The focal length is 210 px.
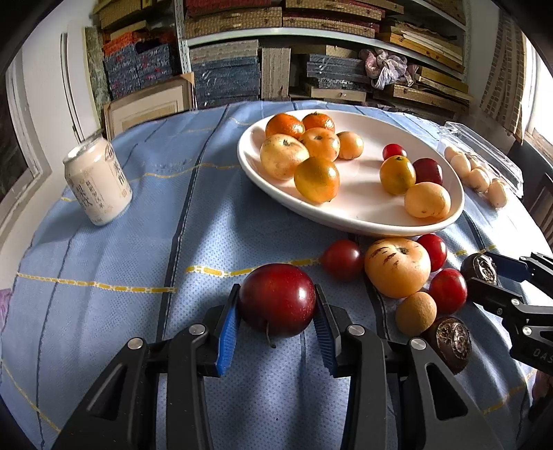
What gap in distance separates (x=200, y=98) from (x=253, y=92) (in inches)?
12.75

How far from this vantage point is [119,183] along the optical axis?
179 mm

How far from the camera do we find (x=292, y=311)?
0.305 feet

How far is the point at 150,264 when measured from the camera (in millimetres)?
151

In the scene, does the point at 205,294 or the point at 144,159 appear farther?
the point at 144,159

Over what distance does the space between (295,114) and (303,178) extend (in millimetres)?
173

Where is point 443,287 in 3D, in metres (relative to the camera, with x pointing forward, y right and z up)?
(0.109, 0.113, -0.035)

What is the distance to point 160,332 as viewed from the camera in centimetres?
11.6

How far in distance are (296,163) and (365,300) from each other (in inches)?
4.89

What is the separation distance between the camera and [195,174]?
0.229 meters

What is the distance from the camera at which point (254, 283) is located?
10.1cm

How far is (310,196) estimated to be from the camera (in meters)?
0.167

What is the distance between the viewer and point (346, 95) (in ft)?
3.378

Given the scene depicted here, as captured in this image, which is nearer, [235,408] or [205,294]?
[235,408]

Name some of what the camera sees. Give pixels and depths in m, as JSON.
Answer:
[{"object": "tabletop", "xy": [138, 249], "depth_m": 0.161}, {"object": "red plum", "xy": [277, 299], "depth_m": 0.094}, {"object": "white plate", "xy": [349, 222], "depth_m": 0.128}]

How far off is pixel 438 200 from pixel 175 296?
20.8 cm

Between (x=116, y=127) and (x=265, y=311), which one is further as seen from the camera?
(x=116, y=127)

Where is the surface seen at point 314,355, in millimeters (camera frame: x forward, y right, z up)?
(107, 21, -68)
